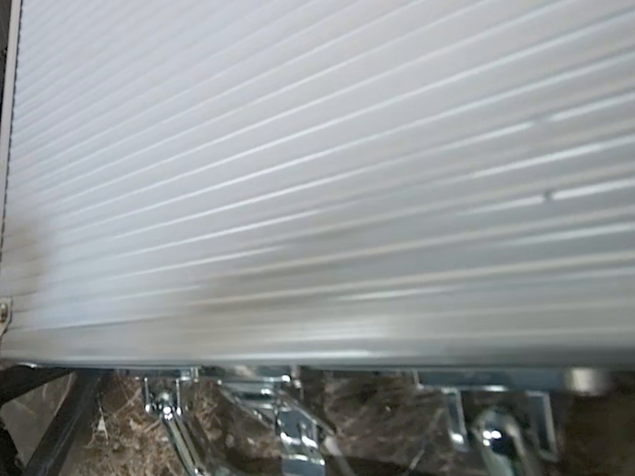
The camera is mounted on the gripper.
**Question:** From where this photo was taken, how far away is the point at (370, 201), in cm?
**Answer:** Approximately 9.4 centimetres.

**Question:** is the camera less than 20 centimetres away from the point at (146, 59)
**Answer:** Yes

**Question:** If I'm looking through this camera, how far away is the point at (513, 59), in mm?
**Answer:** That's 85 millimetres.

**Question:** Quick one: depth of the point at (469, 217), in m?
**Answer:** It's roughly 0.085 metres from the lens.

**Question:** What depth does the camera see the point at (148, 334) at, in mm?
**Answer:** I'd estimate 118 millimetres.

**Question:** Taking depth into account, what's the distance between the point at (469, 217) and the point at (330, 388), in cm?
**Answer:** Straight line: 9.2 centimetres.

